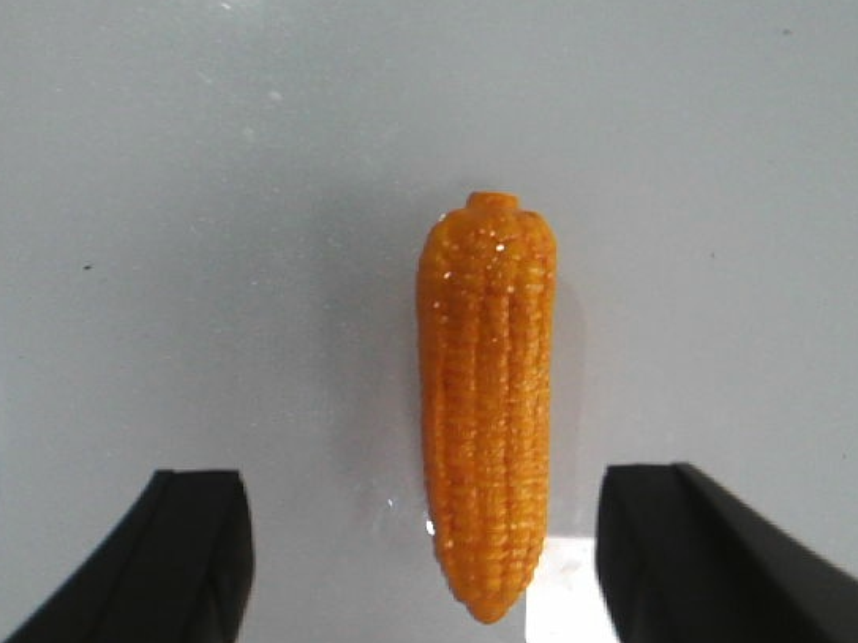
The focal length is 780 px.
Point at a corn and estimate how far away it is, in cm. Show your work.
Location: (485, 267)
Edges: (475, 616), (489, 193)
Span in pixels = √((489 - 475)² + (616 - 193)²) = 423 px
True span ≈ 13.8 cm
Depth = focal length × true span / span in pixels = 780 × 13.8 / 423 = 25.4 cm
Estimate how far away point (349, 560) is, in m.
0.29
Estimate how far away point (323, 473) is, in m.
0.29
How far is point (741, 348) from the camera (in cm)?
28.1
